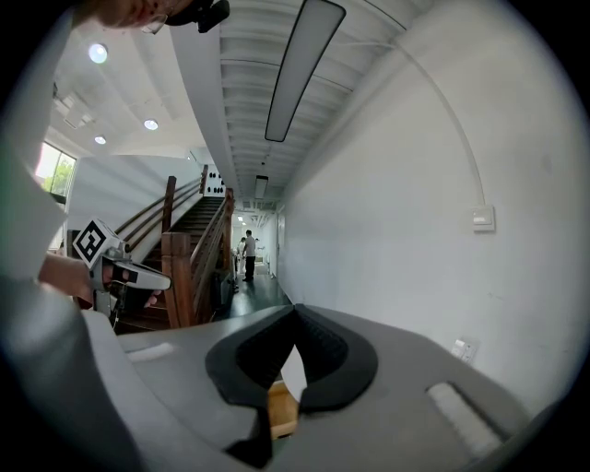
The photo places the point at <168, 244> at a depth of 0.76 m.
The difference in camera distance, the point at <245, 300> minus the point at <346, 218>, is 1.56 m.
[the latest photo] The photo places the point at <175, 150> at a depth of 3.95 m.
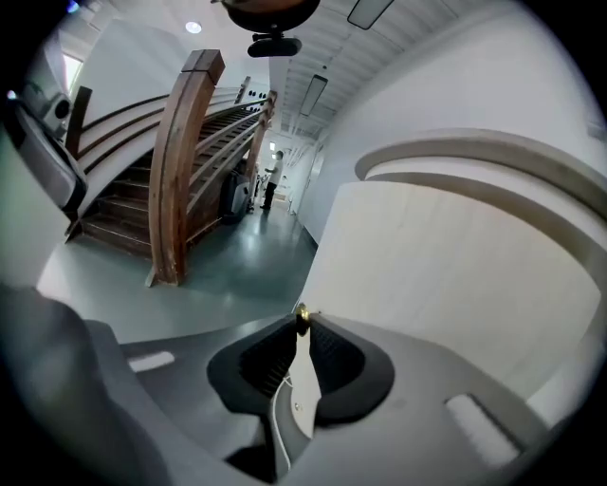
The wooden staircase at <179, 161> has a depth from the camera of 0.50 m.
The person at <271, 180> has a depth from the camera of 3.40 m.
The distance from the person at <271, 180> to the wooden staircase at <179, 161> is 3.13 m.
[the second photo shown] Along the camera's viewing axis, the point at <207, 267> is 1.00 m out.
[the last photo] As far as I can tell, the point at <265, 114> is 1.96 m from the camera.
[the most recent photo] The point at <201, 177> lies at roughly 0.89 m from the camera.
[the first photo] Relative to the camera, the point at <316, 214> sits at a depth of 1.62 m.
